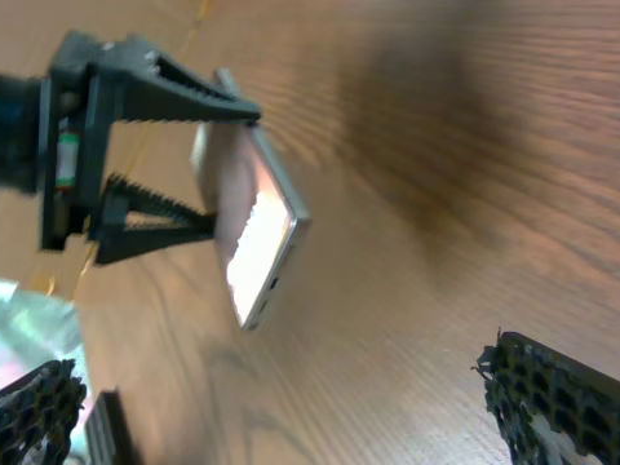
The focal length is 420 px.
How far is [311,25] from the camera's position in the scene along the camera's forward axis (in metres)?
0.468

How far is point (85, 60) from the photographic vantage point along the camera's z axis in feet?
0.545

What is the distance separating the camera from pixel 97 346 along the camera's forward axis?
63.4 cm

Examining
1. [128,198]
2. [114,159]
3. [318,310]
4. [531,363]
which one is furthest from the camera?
[114,159]

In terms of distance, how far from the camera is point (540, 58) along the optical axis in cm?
26.7

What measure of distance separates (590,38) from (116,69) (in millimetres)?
255

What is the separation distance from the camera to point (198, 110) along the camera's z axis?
0.193 meters

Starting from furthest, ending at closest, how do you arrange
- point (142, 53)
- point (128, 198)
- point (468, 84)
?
point (468, 84), point (128, 198), point (142, 53)

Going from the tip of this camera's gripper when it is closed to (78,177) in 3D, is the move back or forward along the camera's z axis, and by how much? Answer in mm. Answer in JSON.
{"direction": "forward", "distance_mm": 86}

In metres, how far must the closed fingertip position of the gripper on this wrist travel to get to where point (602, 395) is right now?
0.061

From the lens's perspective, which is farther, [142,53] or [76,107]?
[142,53]

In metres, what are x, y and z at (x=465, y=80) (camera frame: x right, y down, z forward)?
(0.107, -0.105, 0.301)

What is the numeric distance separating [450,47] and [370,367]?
23.9cm

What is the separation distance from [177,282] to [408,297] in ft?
1.060

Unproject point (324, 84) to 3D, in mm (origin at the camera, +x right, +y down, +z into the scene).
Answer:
(14, -146, 415)

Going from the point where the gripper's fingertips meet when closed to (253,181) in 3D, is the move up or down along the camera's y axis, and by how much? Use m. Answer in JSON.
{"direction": "up", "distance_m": 0.059}

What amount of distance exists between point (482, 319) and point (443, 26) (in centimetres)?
22.5

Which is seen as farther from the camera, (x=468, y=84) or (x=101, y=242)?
(x=468, y=84)

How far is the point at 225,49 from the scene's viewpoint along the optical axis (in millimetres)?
623

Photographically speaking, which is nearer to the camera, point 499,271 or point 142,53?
point 142,53

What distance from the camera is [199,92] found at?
21.5 cm

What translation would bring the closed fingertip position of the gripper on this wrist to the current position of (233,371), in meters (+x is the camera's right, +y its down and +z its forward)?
(-0.061, 0.093, 0.286)

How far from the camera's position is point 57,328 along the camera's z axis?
0.842 metres

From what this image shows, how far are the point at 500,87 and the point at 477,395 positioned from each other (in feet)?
0.797

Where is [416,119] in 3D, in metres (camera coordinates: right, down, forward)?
(0.079, -0.084, 0.321)

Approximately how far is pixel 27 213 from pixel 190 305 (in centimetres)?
47.0

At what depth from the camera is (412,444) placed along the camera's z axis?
9.77 inches
